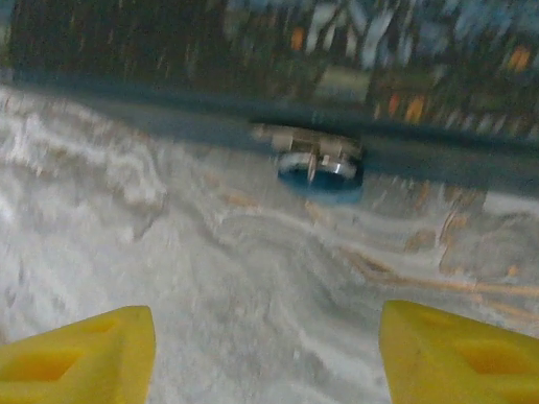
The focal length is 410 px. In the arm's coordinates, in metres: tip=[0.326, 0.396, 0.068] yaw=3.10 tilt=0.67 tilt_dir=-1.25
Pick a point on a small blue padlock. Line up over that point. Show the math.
Small blue padlock: pixel (319, 172)
Going straight down, the gripper lands at: (305, 297)
Gap right in the image ≈ 0.010 m
Gap up in the image ≈ 0.037 m
Image right, in the arm's axes = (cos(yaw), sin(yaw)) = (cos(3.10), sin(3.10)) = (-0.999, 0.042)
Image up, in the arm's axes = (-sin(yaw), cos(yaw)) = (-0.042, -0.999)
Move = gap right × image right + gap up × image up = 0.010 × (-0.999, 0.042) + 0.037 × (-0.042, -0.999) = (-0.012, -0.037) m
New position = tip + move = (0.326, 0.396) + (-0.012, -0.037) = (0.314, 0.359) m
Length of the move = √((-0.012)² + (-0.037)²) = 0.039 m
Lined up before the move (within 0.02 m)? 0.039 ≥ 0.02, so no
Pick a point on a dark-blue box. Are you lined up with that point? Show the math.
Dark-blue box: pixel (272, 14)
Going straight down, the gripper lands at: (305, 297)
Gap right in the image ≈ 0.009 m (measured in the arm's xy plane; from this camera angle, the point appears left of the landing spot)
Gap up in the image ≈ 0.060 m
Image right, in the arm's axes = (cos(yaw), sin(yaw)) = (cos(3.10), sin(3.10)) = (-0.999, 0.042)
Image up, in the arm's axes = (-sin(yaw), cos(yaw)) = (-0.042, -0.999)
Move = gap right × image right + gap up × image up = 0.009 × (-0.999, 0.042) + 0.060 × (-0.042, -0.999) = (-0.012, -0.060) m
New position = tip + move = (0.326, 0.396) + (-0.012, -0.060) = (0.314, 0.336) m
Length of the move = √((-0.012)² + (-0.060)²) = 0.061 m
Lined up (within 0.02 m)? 0.061 ≥ 0.02, so no
